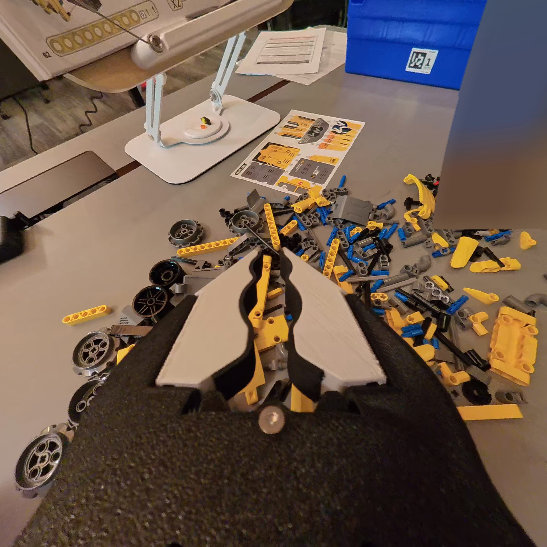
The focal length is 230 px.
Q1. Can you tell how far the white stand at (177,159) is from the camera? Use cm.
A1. The white stand at (177,159) sits about 34.2 cm away.

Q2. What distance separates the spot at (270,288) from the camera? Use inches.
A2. Depth: 8.7 in.

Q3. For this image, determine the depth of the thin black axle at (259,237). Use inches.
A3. Close to 9.3 in.

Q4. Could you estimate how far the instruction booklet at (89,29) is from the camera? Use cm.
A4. 17.1 cm or so.

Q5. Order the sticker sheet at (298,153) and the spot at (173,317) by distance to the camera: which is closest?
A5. I'd say the spot at (173,317).

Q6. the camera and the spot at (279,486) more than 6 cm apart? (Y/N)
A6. N

